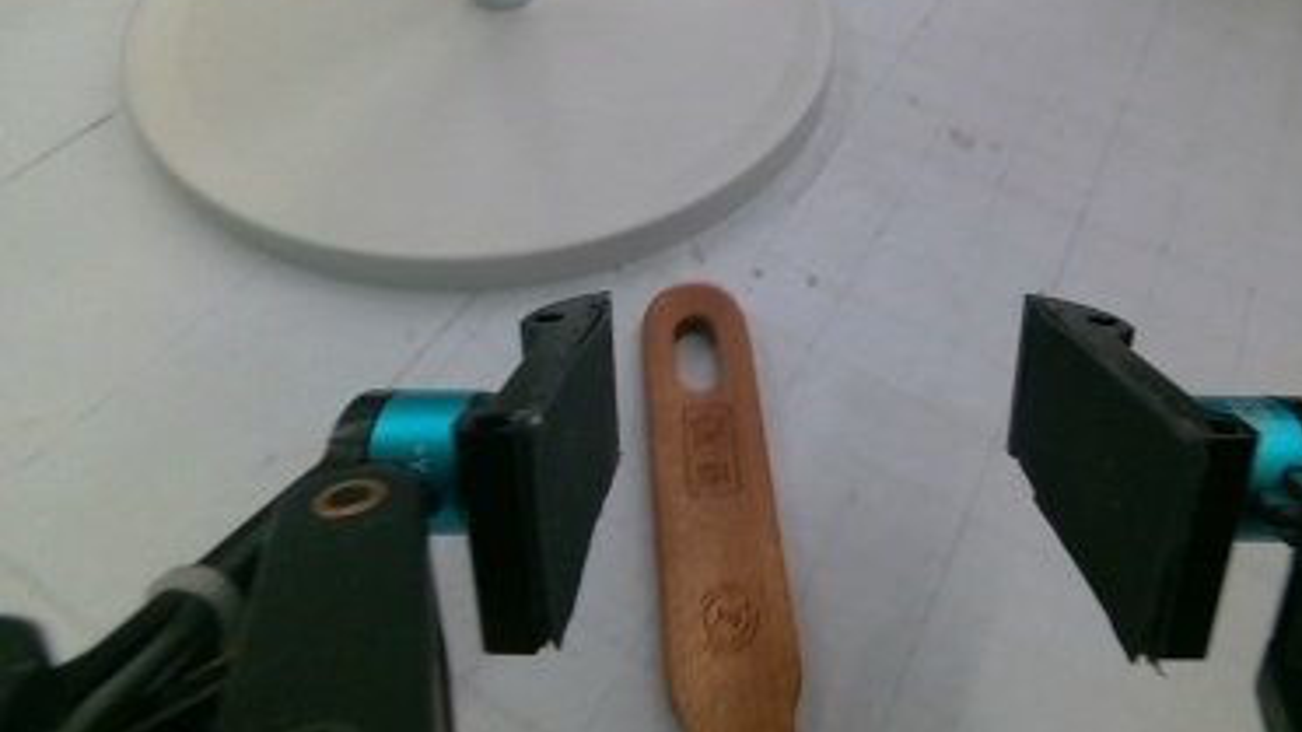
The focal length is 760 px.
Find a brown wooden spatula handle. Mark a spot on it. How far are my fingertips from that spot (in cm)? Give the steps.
Where the fingertips would meet: at (807, 365), depth ~ 11.4 cm
Brown wooden spatula handle: at (722, 576), depth ~ 14.7 cm
Forward = object depth - fingertip depth = 14.7 - 11.4 = 3.3 cm
Right of the fingertips ~ -1.3 cm
Down from the fingertips ~ 4.3 cm
Straight-line distance = sqrt(forward**2 + right**2 + down**2) = sqrt(3.3**2 + (-1.3)**2 + 4.3**2) = 5.6 cm
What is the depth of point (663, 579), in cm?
14.7
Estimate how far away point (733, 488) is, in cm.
15.7
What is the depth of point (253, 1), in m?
0.23
